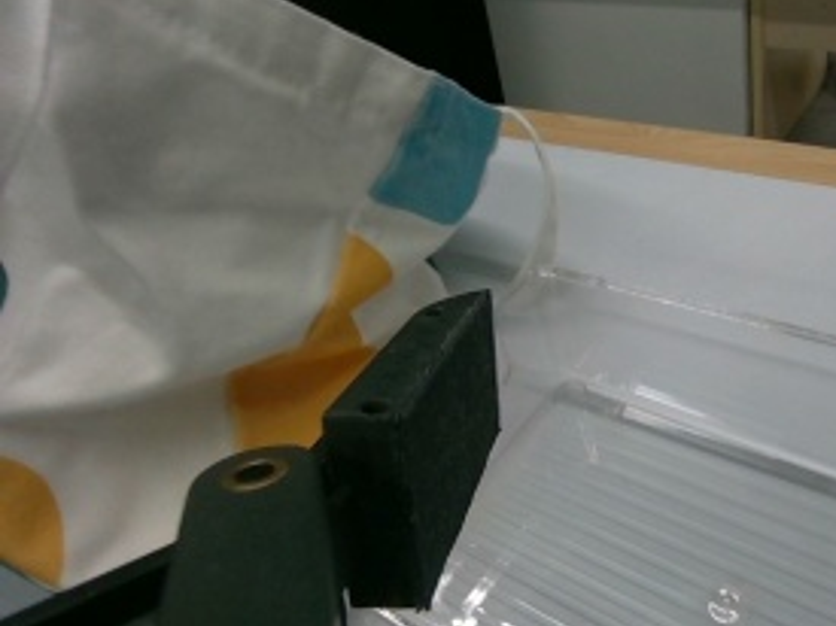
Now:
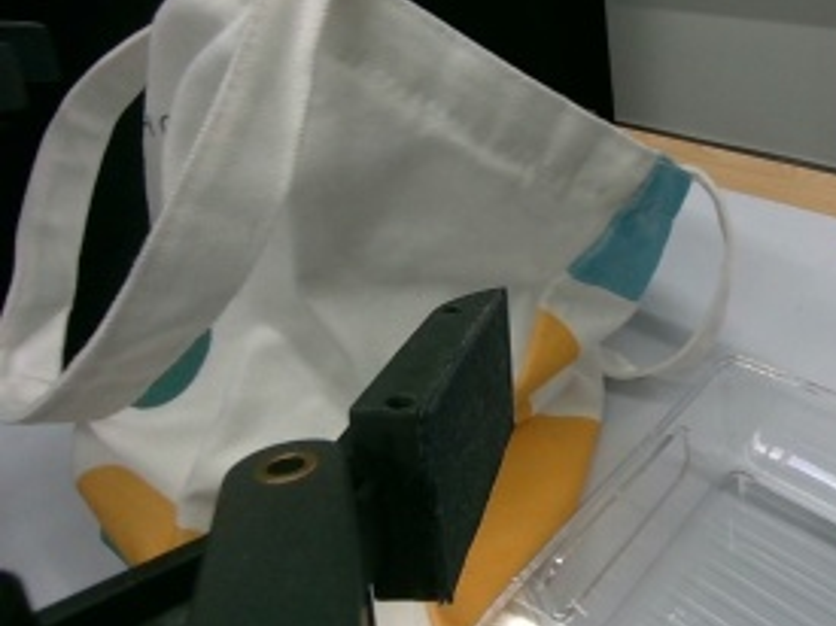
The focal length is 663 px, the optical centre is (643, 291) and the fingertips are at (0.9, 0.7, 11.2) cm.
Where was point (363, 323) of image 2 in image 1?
[158, 250]
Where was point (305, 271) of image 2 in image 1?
[86, 199]
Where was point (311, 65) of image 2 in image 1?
out of view
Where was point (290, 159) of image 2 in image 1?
[38, 77]
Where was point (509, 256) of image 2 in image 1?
[303, 180]
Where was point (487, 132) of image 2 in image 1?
[254, 55]
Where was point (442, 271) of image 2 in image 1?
[237, 198]
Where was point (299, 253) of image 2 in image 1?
[76, 180]
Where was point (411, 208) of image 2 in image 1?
[191, 133]
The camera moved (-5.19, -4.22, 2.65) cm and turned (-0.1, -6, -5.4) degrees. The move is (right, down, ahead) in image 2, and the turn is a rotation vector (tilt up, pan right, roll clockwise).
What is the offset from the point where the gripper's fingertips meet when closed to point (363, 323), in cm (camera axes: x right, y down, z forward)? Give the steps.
Match in image 1: (158, 250)
Lens distortion: small
Corrected for the turn = (158, 250) rotated by (0.1, 6, 5.4) degrees = (263, 212)
Disparity in y = 212 - 323 = -111 px
Pixels from centre = 212 - 291 = -79 px
Depth = (focal length · move down - pixels from centre · move ahead) / disparity = (663 · (-4.22) - (-79) · 2.65) / (-111) = (-2797.86 - (-209.35)) / (-111) = -2588.51 / (-111) = 23.3 cm
Right of the camera = (x - centre x) · depth / focal length = (363 - 643) · 23.3 / 663 = -9.8 cm
Down from the camera = (y - centre y) · depth / focal length = (323 - 291) · 23.3 / 663 = 1.1 cm
Offset = (right, down, depth) - fingertips = (-9.8, 1.1, 23.3) - (0.9, 0.7, 11.2) = (-10.7, 0.4, 12.1) cm
Between the fingers? no
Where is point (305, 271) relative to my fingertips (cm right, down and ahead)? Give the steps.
Match in image 1: (86, 199)
Lens distortion: small
Corrected for the turn = (86, 199) rotated by (0.1, 6, 5.4) degrees = (205, 160)
Disparity in y = 160 - 271 = -111 px
Pixels from centre = 160 - 291 = -131 px
Depth = (focal length · move down - pixels from centre · move ahead) / disparity = (663 · (-4.22) - (-131) · 2.65) / (-111) = (-2797.86 - (-347.15)) / (-111) = -2450.71 / (-111) = 22.1 cm
Right of the camera = (x - centre x) · depth / focal length = (305 - 643) · 22.1 / 663 = -11.3 cm
Down from the camera = (y - centre y) · depth / focal length = (271 - 291) · 22.1 / 663 = -0.7 cm
Offset = (right, down, depth) - fingertips = (-11.3, -0.7, 22.1) - (0.9, 0.7, 11.2) = (-12.2, -1.4, 10.9) cm
Between the fingers? no
